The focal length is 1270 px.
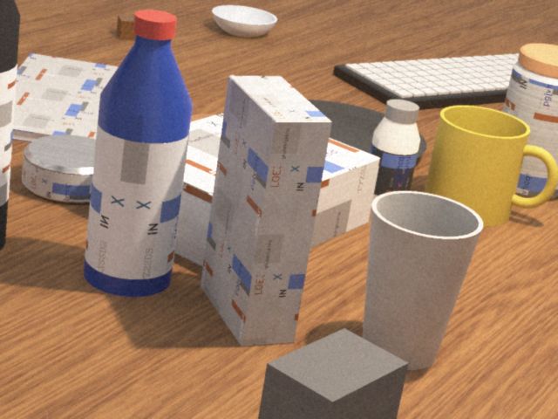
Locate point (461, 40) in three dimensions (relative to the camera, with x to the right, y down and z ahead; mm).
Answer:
(259, -239, 1799)

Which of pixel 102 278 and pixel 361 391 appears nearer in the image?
pixel 361 391

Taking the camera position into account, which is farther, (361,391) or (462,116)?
(462,116)

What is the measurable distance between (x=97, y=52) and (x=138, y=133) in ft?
2.029

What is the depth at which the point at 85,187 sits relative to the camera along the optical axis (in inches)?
42.90

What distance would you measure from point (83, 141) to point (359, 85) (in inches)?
18.51

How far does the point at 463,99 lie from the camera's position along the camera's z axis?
1.512 m

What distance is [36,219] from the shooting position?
1.061 metres

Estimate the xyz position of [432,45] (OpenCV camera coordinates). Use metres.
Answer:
(0.211, -0.226, 1.750)

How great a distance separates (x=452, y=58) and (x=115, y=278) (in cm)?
81.0

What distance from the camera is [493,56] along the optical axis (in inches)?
66.30

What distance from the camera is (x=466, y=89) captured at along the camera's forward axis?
1525 mm

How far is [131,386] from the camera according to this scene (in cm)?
84.7

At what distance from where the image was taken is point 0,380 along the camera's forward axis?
2.726ft

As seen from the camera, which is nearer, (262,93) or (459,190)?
(262,93)

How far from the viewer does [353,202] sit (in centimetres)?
111.9

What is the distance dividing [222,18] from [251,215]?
78.0 cm
